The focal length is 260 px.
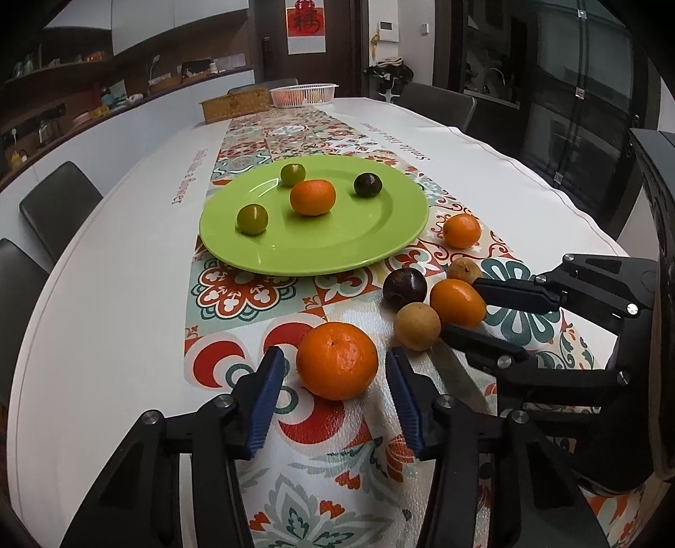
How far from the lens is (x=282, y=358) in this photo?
0.119m

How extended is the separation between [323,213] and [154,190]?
0.335 metres

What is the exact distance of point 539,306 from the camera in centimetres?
11.3

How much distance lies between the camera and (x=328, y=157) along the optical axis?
307mm

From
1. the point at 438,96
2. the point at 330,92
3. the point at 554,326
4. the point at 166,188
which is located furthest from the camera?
the point at 330,92

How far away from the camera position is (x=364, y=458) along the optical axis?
10.8 centimetres

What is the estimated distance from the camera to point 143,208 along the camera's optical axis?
30.5 cm

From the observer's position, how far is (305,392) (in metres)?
0.134

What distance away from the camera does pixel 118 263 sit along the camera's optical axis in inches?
8.63

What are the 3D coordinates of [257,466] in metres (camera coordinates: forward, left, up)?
(0.105, 0.039, -0.092)

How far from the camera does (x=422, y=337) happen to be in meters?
0.135

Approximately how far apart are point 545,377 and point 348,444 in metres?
0.099

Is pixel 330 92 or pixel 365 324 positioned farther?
pixel 330 92

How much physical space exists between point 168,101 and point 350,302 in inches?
80.50

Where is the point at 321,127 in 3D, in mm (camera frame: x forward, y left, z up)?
(515, 29, 367)

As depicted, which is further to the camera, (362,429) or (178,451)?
(362,429)

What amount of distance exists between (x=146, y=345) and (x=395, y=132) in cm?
56.6

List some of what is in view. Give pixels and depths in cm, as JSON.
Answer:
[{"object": "dark plum", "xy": [367, 184], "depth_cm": 24.7}, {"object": "small orange", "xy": [462, 229], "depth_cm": 19.5}, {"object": "green plate", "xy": [379, 244], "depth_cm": 18.7}, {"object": "white basket", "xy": [304, 94], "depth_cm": 74.3}, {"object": "wicker box", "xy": [234, 104], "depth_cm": 72.7}]
